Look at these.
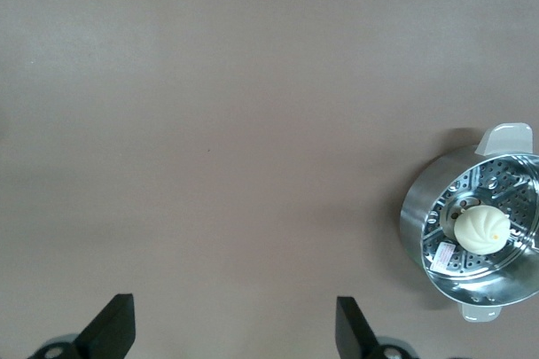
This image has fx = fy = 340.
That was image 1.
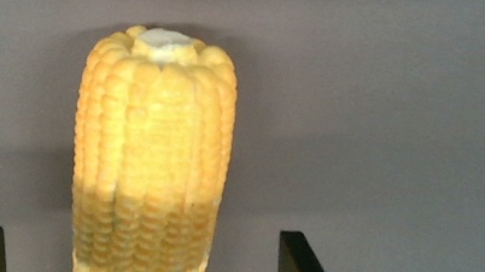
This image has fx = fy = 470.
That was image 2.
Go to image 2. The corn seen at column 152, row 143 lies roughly 50 mm from the fingertips.
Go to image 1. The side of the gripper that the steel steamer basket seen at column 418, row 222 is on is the right.
